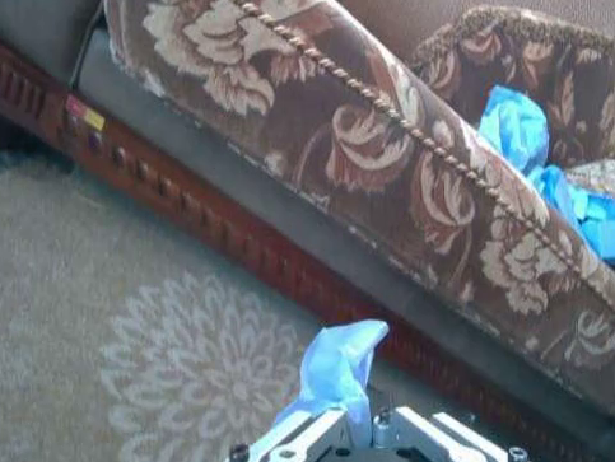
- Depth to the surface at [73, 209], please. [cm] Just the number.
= 78.7
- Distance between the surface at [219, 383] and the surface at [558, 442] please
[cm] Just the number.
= 91.5
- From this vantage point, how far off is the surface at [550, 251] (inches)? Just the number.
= 30.1
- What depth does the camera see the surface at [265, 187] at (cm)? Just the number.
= 76.7
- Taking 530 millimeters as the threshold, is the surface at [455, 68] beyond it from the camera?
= Yes.
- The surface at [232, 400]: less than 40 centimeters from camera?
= No.
